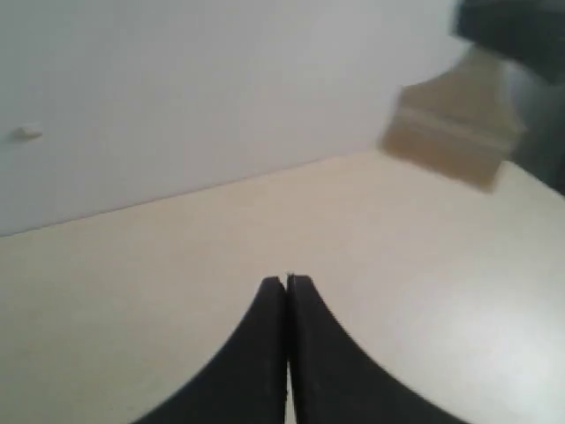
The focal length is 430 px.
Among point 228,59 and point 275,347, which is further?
point 228,59

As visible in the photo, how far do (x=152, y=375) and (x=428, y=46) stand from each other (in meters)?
0.575

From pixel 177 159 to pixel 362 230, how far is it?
0.277 m

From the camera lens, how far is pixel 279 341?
0.276ft

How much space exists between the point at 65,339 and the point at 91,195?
154 millimetres

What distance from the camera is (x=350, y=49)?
21.93 inches

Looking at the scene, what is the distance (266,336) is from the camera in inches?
3.34

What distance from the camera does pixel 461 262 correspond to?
0.627 m

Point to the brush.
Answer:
(450, 132)

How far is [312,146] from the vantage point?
0.663 meters

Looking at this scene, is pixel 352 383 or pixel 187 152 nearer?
pixel 352 383

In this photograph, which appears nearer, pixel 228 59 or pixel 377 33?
pixel 228 59

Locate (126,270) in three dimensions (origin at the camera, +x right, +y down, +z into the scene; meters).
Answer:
(-0.162, 0.082, 0.459)

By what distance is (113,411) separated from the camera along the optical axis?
1.167 ft

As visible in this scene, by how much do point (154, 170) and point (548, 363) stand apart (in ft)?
1.709

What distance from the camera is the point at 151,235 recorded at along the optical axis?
1.653ft

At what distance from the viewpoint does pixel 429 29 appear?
630 mm

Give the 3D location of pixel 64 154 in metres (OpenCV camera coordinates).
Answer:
(-0.205, -0.036, 0.415)
